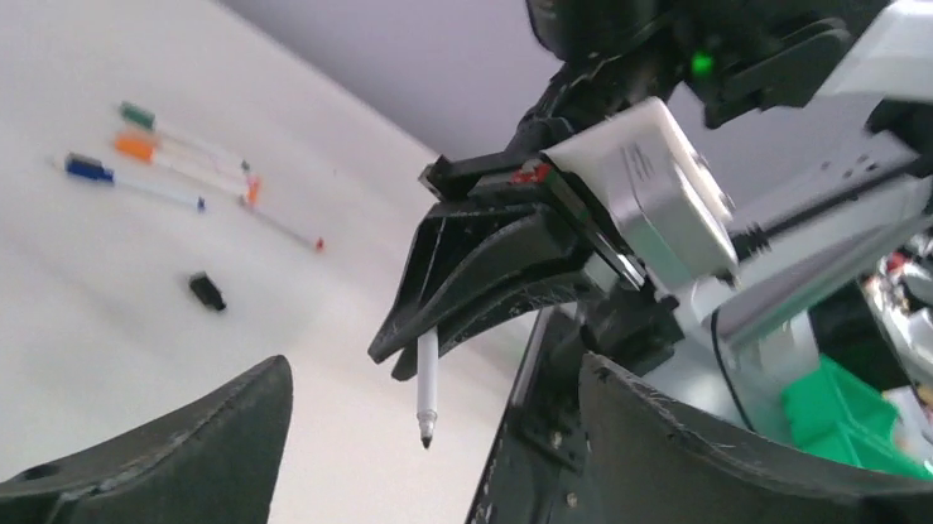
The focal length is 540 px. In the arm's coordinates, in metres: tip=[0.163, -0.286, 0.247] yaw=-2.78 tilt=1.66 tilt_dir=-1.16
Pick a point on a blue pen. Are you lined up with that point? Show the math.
Blue pen: pixel (82, 167)
Where the gripper would land if lowered straight down: below the picture
Offset right in the picture ≈ -0.205 m
Offset up in the picture ≈ 0.287 m
Picture right, in the arm's axes = (cos(yaw), sin(yaw)) = (cos(-2.78), sin(-2.78)) = (-0.935, -0.354)
Picture up, in the arm's axes = (-sin(yaw), cos(yaw)) = (0.354, -0.935)
Move = offset right · picture right + offset up · picture up = -0.205 · (-0.935, -0.354) + 0.287 · (0.354, -0.935) = (0.293, -0.196) m
New position = tip + move = (0.163, -0.286) + (0.293, -0.196) = (0.456, -0.482) m
Length of the move = √(0.293² + (-0.196)²) = 0.353 m
Lined up (within 0.02 m)? 0.353 ≥ 0.02, so no
